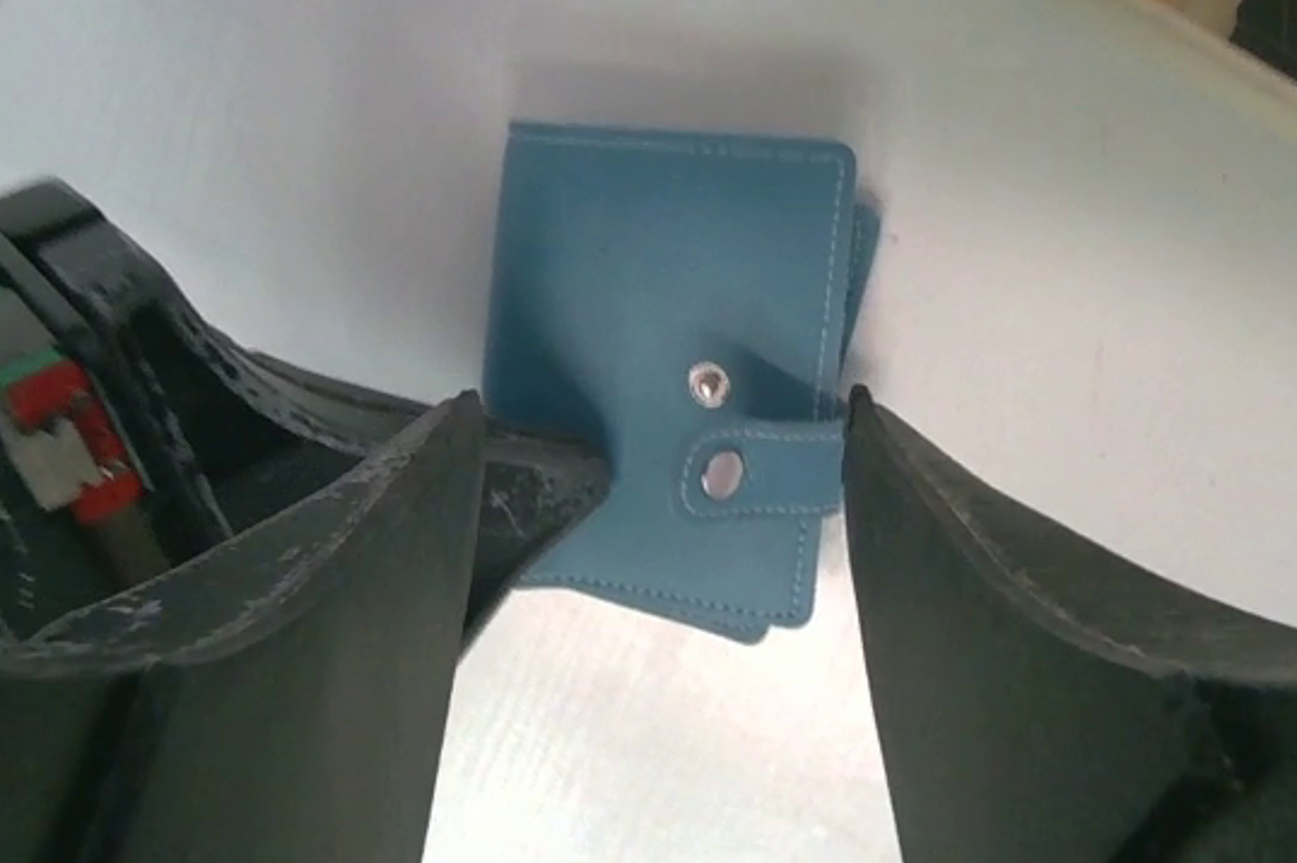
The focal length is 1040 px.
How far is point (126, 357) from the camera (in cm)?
12.7
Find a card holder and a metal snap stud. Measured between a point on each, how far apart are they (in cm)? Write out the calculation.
Card holder: pixel (688, 239), depth ≈ 21.1 cm
Metal snap stud: pixel (724, 478), depth ≈ 21.7 cm
Offset in the image plane ≈ 5.0 cm
Depth offset = 21.7 - 21.1 = 0.6 cm
Distance = √(offset in the image plane² + depth offset²) = √(5.0² + 0.6²) = 5.0 cm
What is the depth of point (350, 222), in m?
0.238
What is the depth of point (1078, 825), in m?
0.065
